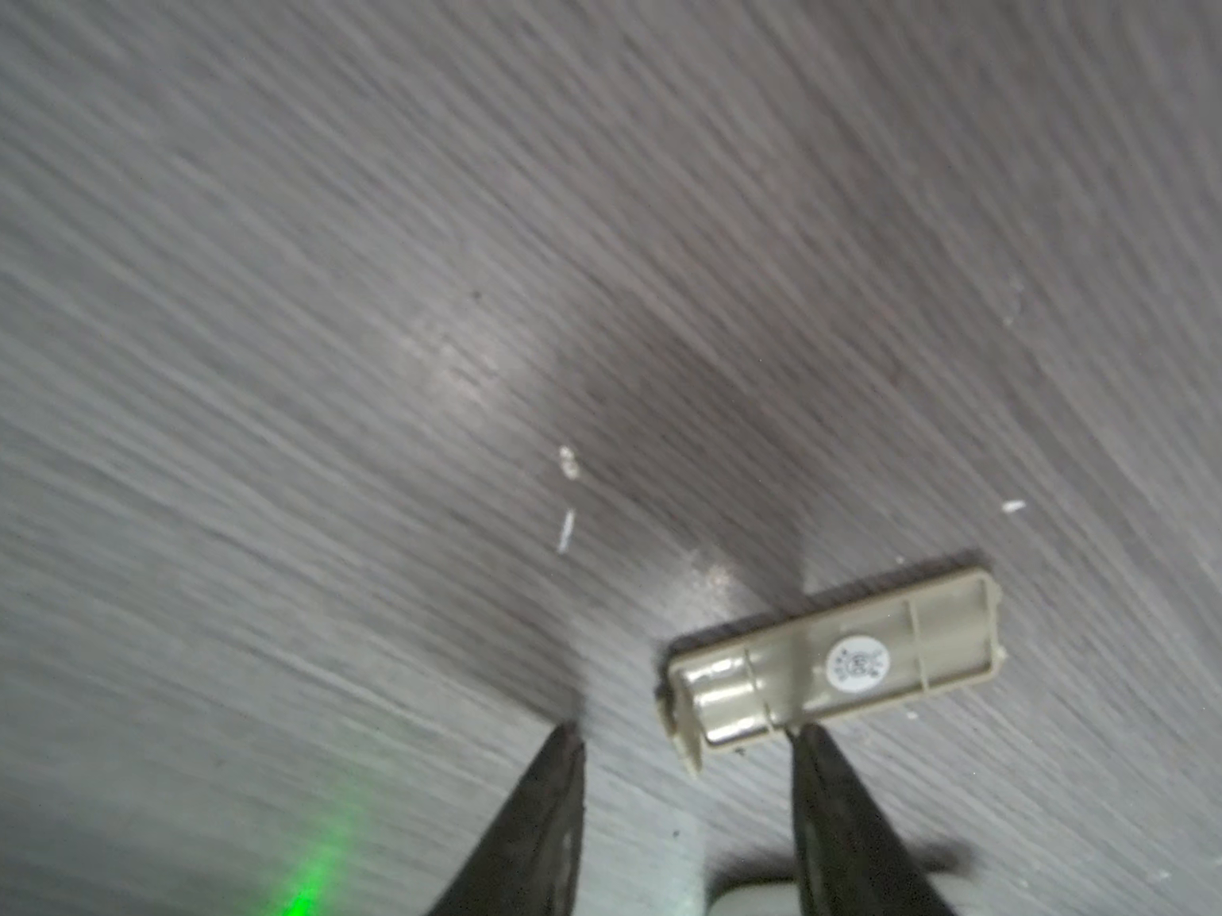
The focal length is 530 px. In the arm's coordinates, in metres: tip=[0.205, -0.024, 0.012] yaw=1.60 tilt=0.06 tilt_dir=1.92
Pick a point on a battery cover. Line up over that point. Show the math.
Battery cover: pixel (834, 663)
Going straight down, the gripper lands at: (676, 722)
Gap right in the picture ≈ 0.029 m
Gap up in the picture ≈ 0.013 m
Picture right, in the arm's axes = (cos(yaw), sin(yaw)) = (cos(1.60), sin(1.60)) = (-0.029, 1.000)
Picture up, in the arm's axes = (-sin(yaw), cos(yaw)) = (-1.000, -0.029)
Move = gap right × picture right + gap up × picture up = 0.029 × (-0.029, 1.000) + 0.013 × (-1.000, -0.029) = (-0.014, 0.029) m
Goal = tip + move = (0.205, -0.024) + (-0.014, 0.029) = (0.191, 0.005) m
Distance to move = √((-0.014)² + 0.029²) = 0.032 m
Lined up before the move (within 0.02 m)? 0.032 ≥ 0.02, so no
